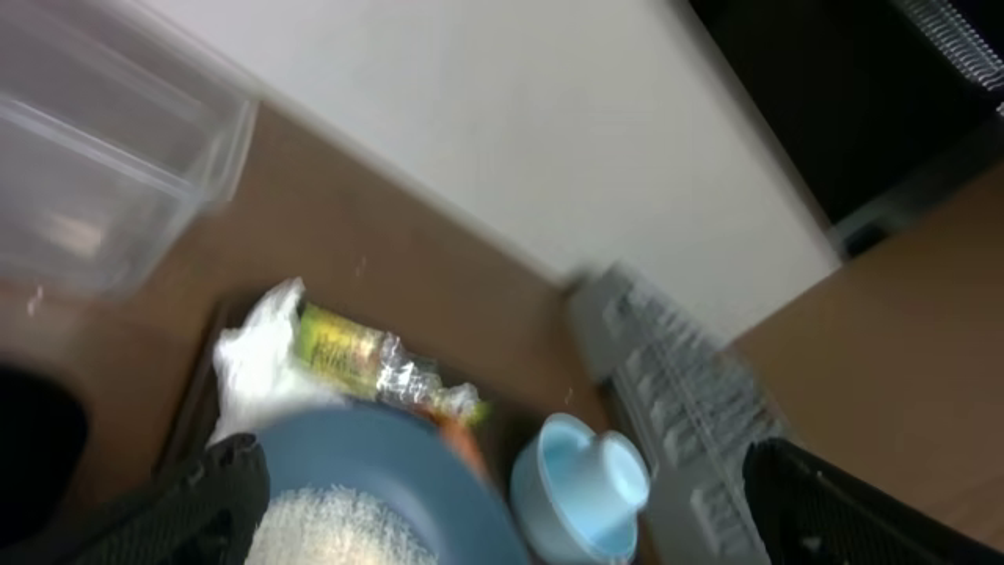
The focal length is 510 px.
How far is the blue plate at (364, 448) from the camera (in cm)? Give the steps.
True span ≈ 15.5 cm
Opposite edges: (270, 429), (511, 523)
Apparent span = √((511 - 270)² + (523 - 429)²) = 259 px
Distance from the camera = focal length · true span / apparent span = 510 · 15.5 / 259 = 30.5 cm
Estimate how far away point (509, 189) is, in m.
0.704
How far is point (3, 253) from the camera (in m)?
0.244
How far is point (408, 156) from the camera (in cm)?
63.1
